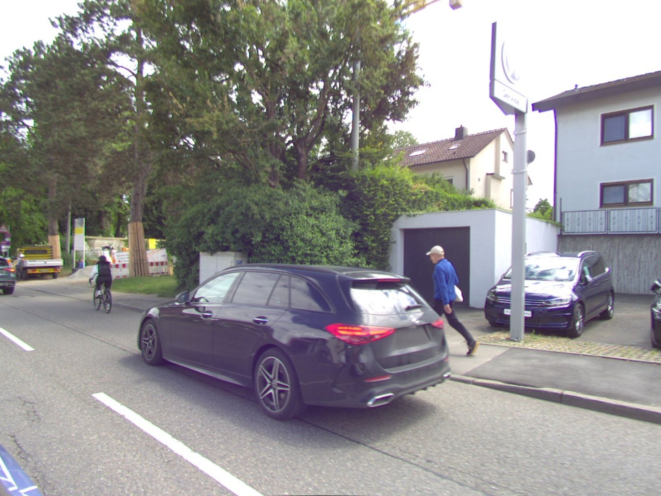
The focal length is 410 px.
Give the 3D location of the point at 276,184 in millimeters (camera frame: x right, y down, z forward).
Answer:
(-1698, -1924, 12824)

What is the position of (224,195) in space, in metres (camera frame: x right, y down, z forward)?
(-3.16, -1.54, 12.27)

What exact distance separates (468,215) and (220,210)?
294 inches

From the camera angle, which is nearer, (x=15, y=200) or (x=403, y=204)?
(x=403, y=204)

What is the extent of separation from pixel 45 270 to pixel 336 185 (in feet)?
80.6

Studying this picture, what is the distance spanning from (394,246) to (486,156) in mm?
16743

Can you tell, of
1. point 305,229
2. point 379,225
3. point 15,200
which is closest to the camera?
point 305,229

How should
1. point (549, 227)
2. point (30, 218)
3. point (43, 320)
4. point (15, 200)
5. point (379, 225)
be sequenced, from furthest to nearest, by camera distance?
point (30, 218) > point (15, 200) > point (549, 227) > point (379, 225) > point (43, 320)

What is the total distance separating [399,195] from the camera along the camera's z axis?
14.4 metres

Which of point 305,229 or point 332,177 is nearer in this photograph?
point 305,229

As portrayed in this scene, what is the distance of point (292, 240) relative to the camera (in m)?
11.5

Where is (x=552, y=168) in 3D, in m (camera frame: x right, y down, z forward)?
(10.00, -3.50, 18.71)

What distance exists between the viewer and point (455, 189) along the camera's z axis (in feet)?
59.9

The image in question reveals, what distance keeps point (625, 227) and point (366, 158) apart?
445 inches

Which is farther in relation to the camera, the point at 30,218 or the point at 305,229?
the point at 30,218

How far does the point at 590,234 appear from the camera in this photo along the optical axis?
15.9 m

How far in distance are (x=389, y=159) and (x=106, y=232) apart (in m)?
44.5

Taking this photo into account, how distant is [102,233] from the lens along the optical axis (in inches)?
1928

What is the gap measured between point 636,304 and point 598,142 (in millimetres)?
8864

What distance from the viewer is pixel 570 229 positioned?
18.2 meters

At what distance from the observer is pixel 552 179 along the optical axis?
18650 mm

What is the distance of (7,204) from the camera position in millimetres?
36057

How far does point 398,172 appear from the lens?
14416mm
